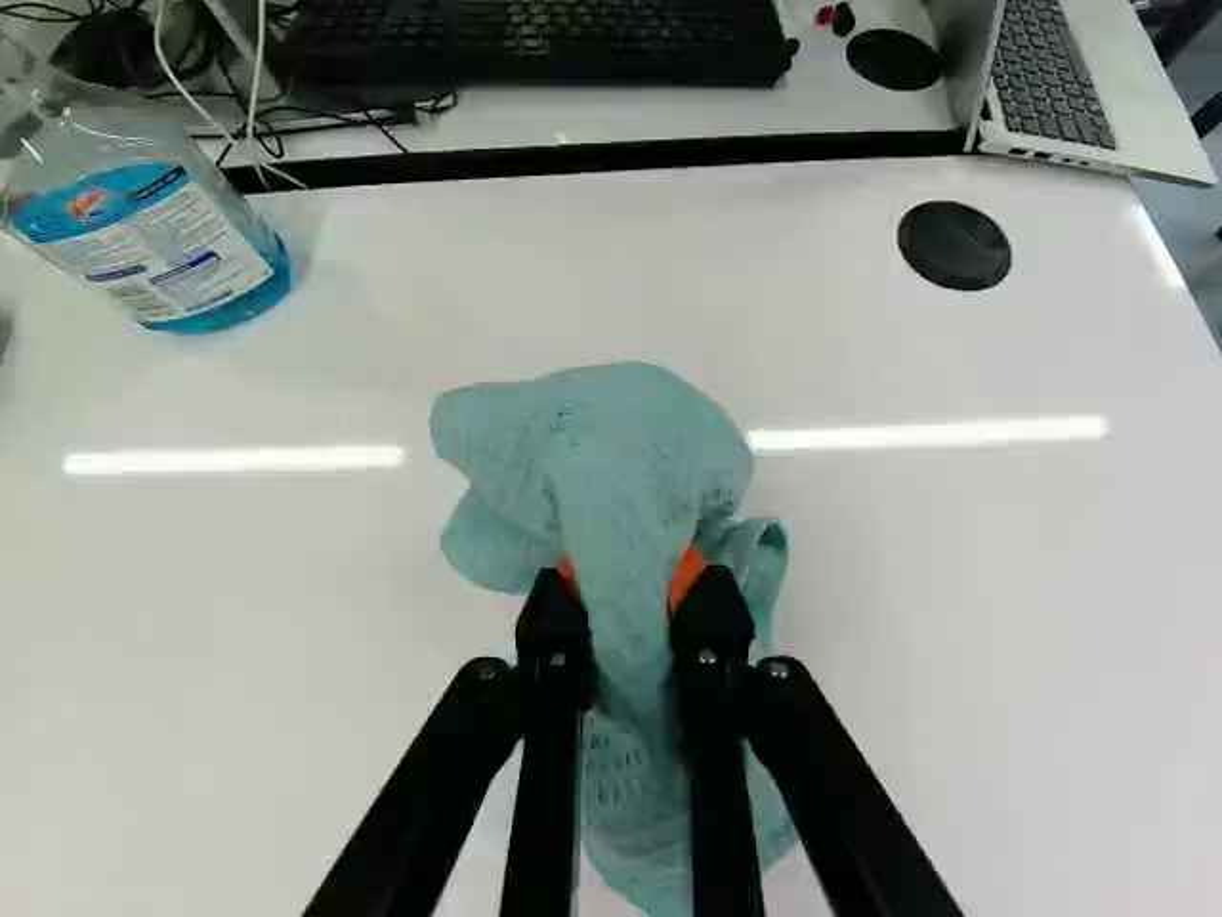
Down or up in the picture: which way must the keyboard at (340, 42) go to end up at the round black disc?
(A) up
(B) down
B
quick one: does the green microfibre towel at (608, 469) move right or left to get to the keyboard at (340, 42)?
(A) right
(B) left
B
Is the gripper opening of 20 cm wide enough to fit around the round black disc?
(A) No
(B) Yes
B
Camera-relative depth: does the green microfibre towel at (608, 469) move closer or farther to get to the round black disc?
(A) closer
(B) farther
B
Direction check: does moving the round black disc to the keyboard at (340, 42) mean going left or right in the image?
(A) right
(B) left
B
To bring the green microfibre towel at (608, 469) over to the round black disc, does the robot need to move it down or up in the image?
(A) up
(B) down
A
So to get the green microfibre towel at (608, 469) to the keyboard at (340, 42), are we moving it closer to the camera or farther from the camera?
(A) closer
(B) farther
B
